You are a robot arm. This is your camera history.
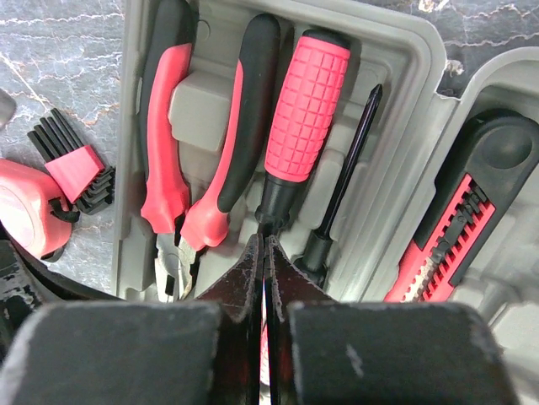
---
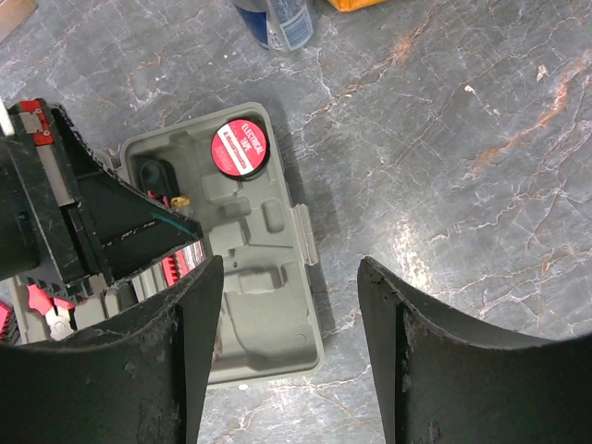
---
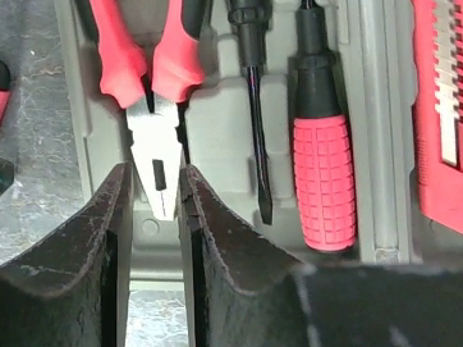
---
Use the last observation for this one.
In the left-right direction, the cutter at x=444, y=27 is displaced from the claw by 10.5 centimetres right.
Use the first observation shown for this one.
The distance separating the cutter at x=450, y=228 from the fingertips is 7.7 centimetres.
